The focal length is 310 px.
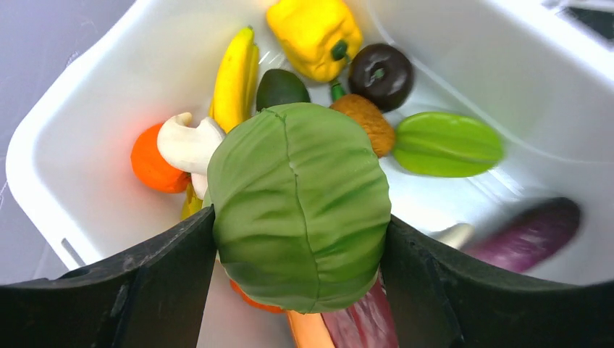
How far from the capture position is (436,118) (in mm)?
275

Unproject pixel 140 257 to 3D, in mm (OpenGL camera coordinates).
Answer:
(-45, -22, -87)

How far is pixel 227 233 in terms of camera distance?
0.120m

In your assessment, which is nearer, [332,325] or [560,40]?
[560,40]

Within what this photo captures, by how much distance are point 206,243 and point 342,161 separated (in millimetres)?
64

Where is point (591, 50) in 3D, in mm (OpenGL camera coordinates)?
(156, 68, -167)

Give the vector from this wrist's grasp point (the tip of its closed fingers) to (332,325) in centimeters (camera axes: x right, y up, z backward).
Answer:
(2.5, -9.2, -8.3)

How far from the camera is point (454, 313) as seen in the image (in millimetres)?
71

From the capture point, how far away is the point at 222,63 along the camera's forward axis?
286 mm

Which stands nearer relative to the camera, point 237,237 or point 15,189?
point 237,237

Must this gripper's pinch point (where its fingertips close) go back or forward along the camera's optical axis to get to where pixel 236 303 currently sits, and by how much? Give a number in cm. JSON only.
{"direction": "forward", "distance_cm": 12.7}

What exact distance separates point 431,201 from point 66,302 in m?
0.306

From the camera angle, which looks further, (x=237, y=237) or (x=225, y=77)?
(x=225, y=77)

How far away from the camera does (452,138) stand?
268 mm

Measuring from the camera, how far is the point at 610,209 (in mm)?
241

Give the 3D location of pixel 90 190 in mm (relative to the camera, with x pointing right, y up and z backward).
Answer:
(-172, -11, -252)

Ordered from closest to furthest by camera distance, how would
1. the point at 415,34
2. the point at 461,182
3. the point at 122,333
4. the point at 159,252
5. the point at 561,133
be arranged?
the point at 122,333
the point at 159,252
the point at 561,133
the point at 415,34
the point at 461,182

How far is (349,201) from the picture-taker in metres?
0.112

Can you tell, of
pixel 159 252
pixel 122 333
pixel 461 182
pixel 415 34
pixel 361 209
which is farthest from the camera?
pixel 461 182

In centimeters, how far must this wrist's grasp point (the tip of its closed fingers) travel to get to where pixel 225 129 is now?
15.2

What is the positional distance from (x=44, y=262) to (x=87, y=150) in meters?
0.128

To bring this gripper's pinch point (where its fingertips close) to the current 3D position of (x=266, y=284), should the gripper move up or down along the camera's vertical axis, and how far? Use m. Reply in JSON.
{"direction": "down", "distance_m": 0.021}

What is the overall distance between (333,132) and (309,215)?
0.036m

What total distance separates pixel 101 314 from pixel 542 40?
0.760ft

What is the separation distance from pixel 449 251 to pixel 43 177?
270 millimetres

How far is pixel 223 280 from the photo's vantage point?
0.935 ft

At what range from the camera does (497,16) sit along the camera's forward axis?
0.596ft
